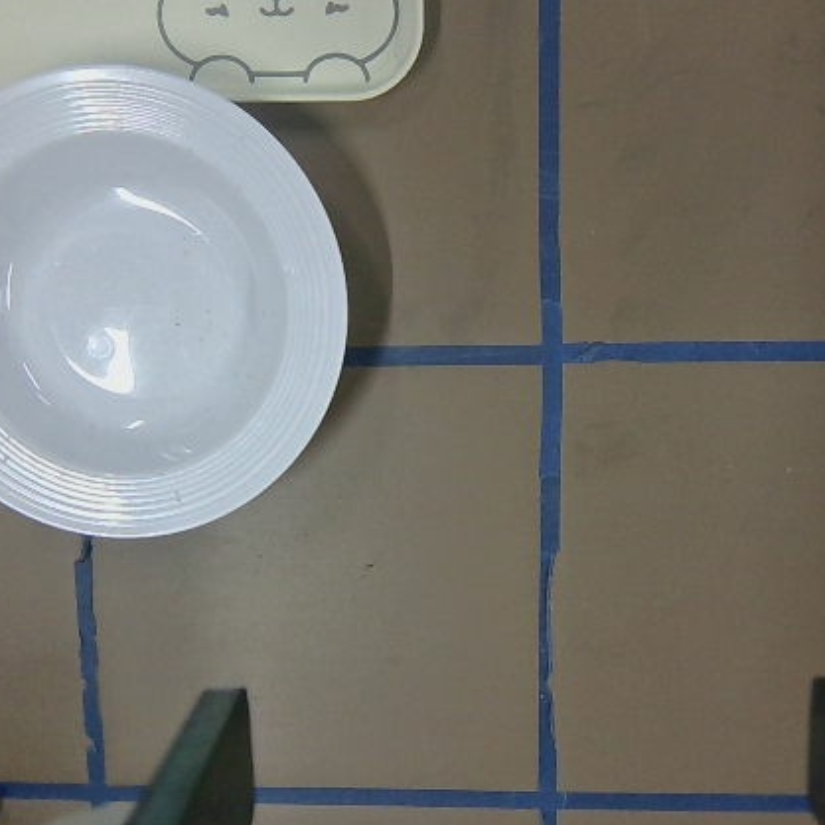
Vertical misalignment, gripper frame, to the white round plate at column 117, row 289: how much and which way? 0.072 m up
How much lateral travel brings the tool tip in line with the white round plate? 0.183 m to the left
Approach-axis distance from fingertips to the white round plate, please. about 0.305 m
